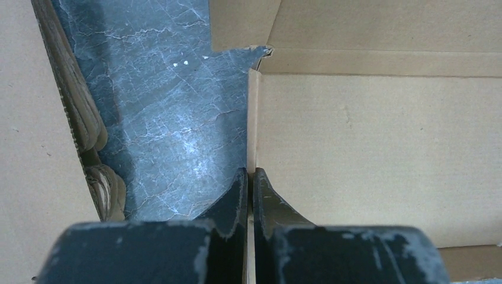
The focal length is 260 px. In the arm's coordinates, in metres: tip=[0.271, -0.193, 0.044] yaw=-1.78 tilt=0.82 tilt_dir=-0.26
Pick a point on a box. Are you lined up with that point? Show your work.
Box: at (375, 94)
Going straight down, the gripper lands at: (250, 169)
Offset right in the image ≈ 0.082 m
Offset up in the image ≈ 0.048 m
Image right, in the arm's axes = (cos(yaw), sin(yaw)) = (cos(-1.78), sin(-1.78)) = (-0.208, -0.978)
Image up, in the arm's axes = (-sin(yaw), cos(yaw)) = (0.978, -0.208)
Move = offset right × image right + offset up × image up = 0.082 × (-0.208, -0.978) + 0.048 × (0.978, -0.208) = (0.030, -0.090) m
Goal = tip + move = (0.271, -0.193) + (0.030, -0.090) = (0.301, -0.283) m
Distance to move = √(0.030² + (-0.090)²) = 0.095 m
Lined up (within 0.02 m)? 0.095 ≥ 0.02, so no
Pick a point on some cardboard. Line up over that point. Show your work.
Cardboard: at (46, 196)
Going straight down, the gripper lands at: (250, 169)
Offset right in the image ≈ -0.117 m
Offset up in the image ≈ -0.012 m
Image right, in the arm's axes = (cos(yaw), sin(yaw)) = (cos(-1.78), sin(-1.78)) = (-0.208, -0.978)
Image up, in the arm's axes = (-sin(yaw), cos(yaw)) = (0.978, -0.208)
Move = offset right × image right + offset up × image up = -0.117 × (-0.208, -0.978) + (-0.012) × (0.978, -0.208) = (0.013, 0.117) m
Goal = tip + move = (0.271, -0.193) + (0.013, 0.117) = (0.284, -0.076) m
Distance to move = √(0.013² + 0.117²) = 0.118 m
Already lined up (within 0.02 m)? 0.118 ≥ 0.02, so no
